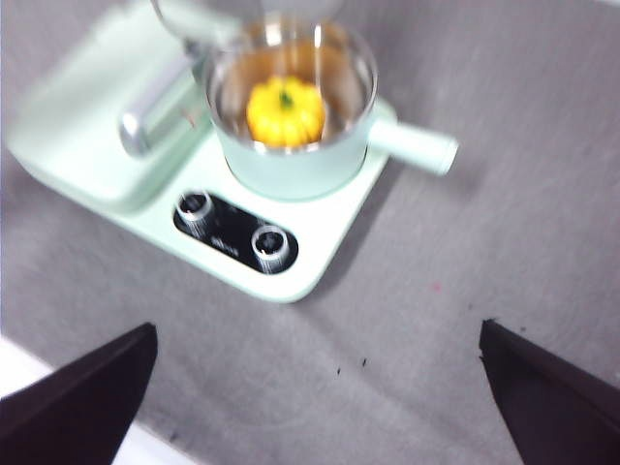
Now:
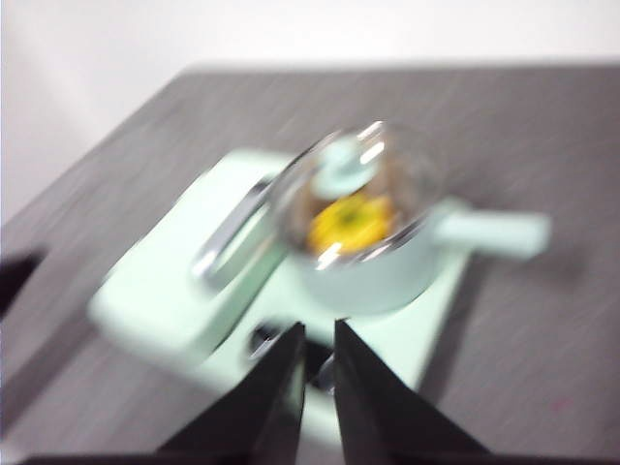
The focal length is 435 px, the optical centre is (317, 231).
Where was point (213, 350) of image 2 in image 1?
[136, 212]
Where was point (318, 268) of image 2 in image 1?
[252, 155]
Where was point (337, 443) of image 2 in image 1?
[247, 303]
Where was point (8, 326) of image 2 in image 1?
out of view
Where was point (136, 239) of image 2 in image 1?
[40, 74]
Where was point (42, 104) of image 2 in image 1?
out of view
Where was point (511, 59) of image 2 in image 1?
out of view
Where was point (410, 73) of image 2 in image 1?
out of view
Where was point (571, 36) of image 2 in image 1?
out of view
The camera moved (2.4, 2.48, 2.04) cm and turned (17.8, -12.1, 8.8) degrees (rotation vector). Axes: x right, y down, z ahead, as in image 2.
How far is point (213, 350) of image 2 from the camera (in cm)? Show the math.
Match in image 1: (136, 212)
Lens distortion: small
Corrected for the turn = (136, 212) rotated by (-17.8, 12.1, -8.8) degrees = (241, 368)
Disparity in x = 241 − 213 = 28 px
Pixels from centre = 241 − 317 = -76 px
Depth = (focal length × move right − pixels from centre × move ahead) ÷ disparity = (435 × 2.4 − (-76) × 2.04) ÷ 28 = (1044 − (-155.04)) ÷ 28 = 1199.04 ÷ 28 = 42.8 cm
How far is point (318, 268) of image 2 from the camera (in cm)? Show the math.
Match in image 1: (252, 155)
Lens distortion: small
Corrected for the turn = (252, 155) rotated by (-17.8, 12.1, -8.8) degrees = (345, 295)
Disparity in x = 345 − 318 = 27 px
Pixels from centre = 345 − 317 = 28 px
Depth = (focal length × move right − pixels from centre × move ahead) ÷ disparity = (435 × 2.4 − 28 × 2.04) ÷ 27 = (1044 − 57.12) ÷ 27 = 986.88 ÷ 27 = 36.6 cm
